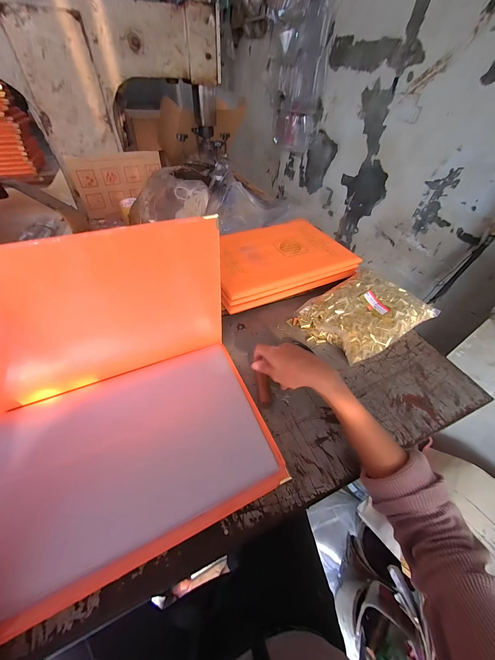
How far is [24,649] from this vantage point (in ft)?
0.708

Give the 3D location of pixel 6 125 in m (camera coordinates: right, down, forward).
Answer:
(-0.885, -0.751, 0.893)

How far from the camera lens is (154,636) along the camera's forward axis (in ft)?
1.332

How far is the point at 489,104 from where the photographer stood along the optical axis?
2.182 feet

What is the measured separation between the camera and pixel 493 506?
572 millimetres

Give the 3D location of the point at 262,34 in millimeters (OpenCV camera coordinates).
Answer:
(94, -1826, 1506)

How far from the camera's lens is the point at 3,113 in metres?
0.879

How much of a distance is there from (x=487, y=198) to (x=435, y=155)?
0.238 m

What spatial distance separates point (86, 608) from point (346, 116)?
1.631 m

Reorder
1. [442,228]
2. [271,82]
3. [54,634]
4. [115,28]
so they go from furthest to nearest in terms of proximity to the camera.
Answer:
1. [271,82]
2. [442,228]
3. [115,28]
4. [54,634]

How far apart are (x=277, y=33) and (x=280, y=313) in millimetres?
1541

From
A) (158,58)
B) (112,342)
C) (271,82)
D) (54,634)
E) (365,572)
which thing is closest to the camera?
(54,634)

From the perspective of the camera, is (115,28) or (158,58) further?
(158,58)

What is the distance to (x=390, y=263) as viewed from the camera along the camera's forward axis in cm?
106.6

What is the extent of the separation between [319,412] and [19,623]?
38.1 centimetres

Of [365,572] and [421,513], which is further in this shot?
[365,572]

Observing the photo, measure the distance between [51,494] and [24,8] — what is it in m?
0.870

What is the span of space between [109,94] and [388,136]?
96.8 cm

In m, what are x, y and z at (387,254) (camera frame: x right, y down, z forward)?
(0.616, -0.331, 1.070)

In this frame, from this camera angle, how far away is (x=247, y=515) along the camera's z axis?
0.289m

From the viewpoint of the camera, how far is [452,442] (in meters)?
0.702

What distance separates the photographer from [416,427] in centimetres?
36.8

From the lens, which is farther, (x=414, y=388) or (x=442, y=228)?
(x=442, y=228)
